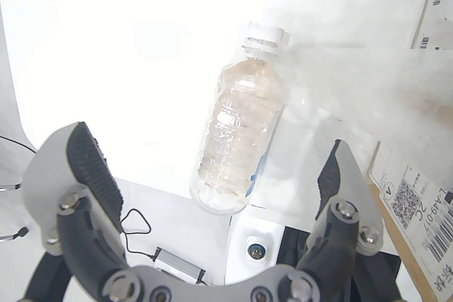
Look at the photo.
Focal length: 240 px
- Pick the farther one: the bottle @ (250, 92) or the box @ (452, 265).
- the bottle
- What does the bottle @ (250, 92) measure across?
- 6.0 cm or so.
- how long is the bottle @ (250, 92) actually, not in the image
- around 17.4 cm
